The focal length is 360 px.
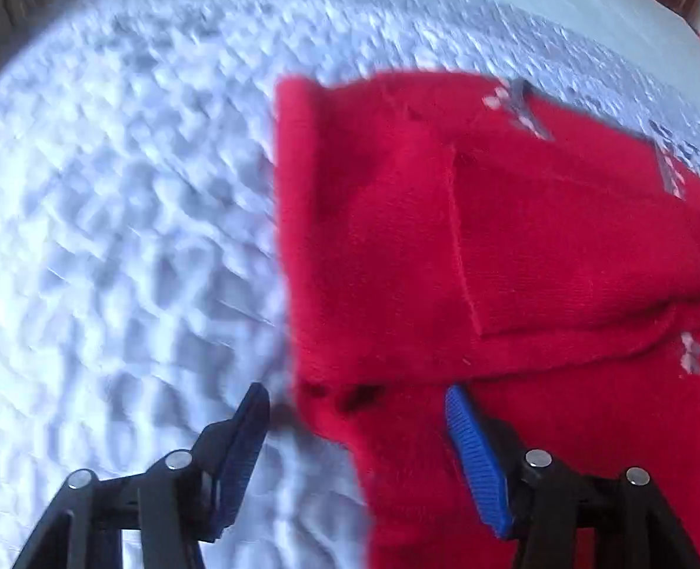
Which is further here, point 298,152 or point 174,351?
point 298,152

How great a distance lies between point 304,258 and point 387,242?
34mm

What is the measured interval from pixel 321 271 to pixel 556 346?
0.331 feet

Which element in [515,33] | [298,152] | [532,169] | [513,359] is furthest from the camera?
[515,33]

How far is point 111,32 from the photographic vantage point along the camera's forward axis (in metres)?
0.235

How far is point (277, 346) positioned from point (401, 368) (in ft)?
0.154

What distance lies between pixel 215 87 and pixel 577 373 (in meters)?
0.257

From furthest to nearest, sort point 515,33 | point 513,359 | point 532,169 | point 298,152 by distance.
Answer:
point 515,33
point 532,169
point 298,152
point 513,359

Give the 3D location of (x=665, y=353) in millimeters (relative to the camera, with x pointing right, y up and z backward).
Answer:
(170, -36, -137)

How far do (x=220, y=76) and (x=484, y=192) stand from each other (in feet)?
0.604

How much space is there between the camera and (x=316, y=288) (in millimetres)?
128

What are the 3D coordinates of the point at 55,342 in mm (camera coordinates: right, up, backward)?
(-129, -24, -118)

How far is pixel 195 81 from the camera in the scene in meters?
0.199

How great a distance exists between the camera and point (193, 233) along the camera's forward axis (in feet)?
0.495

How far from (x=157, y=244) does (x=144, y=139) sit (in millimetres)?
79

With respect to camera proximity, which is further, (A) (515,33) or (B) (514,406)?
(A) (515,33)

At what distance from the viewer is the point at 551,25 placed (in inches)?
13.23

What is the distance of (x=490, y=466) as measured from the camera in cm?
7.5

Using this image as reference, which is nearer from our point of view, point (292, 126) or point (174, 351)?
point (174, 351)

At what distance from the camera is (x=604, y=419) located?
0.119 metres

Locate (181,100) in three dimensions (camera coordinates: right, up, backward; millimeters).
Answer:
(-107, 117, -190)

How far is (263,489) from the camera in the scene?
107 millimetres

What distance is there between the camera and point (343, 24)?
9.85 inches
